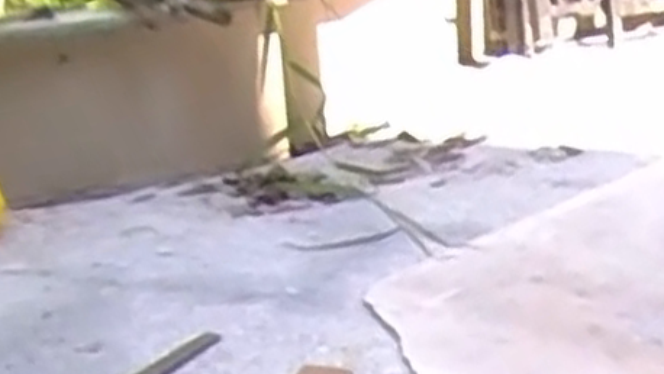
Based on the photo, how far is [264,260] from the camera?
161.3 cm

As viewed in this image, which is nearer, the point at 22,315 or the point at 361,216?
the point at 22,315

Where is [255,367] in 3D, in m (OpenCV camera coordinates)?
(-0.089, 0.210, 1.239)

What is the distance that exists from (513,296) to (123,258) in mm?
635

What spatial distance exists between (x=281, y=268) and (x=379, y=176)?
0.488 m

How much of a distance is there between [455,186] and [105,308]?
68.0 centimetres

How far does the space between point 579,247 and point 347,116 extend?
1.197 meters

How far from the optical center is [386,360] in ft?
3.975

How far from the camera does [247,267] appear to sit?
159.1 centimetres

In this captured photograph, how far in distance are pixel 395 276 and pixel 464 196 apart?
0.361m

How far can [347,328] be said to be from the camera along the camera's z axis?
1.329 metres

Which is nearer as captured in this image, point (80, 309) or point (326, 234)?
point (80, 309)

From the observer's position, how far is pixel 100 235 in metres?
1.782

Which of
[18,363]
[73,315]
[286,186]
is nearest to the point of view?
[18,363]

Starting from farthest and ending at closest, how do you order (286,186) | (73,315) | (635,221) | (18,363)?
(286,186), (635,221), (73,315), (18,363)

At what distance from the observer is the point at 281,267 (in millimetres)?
1584

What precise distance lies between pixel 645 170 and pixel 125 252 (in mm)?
992

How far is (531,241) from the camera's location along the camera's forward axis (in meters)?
1.577

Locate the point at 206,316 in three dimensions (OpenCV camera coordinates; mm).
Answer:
(-168, 173, 1419)

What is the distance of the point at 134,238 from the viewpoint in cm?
176.6

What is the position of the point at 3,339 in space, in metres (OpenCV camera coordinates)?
(-0.415, 0.193, 1.341)

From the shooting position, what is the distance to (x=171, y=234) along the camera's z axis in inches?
69.91
